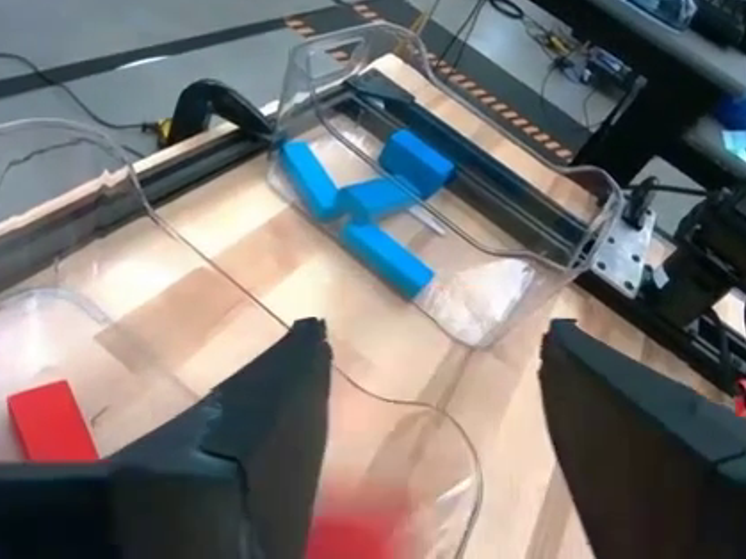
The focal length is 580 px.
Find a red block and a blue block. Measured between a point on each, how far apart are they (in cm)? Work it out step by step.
Red block: pixel (52, 433), depth ~ 25.4 cm
Blue block: pixel (389, 259), depth ~ 42.8 cm
Gap across the image ~ 16.7 cm
Depth gap = 42.8 - 25.4 = 17.4 cm
Total distance = sqrt(gap across the image**2 + depth gap**2) = sqrt(16.7**2 + 17.4**2) = 24.1 cm
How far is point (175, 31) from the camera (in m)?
2.161
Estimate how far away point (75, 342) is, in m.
0.305
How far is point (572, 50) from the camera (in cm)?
359.7
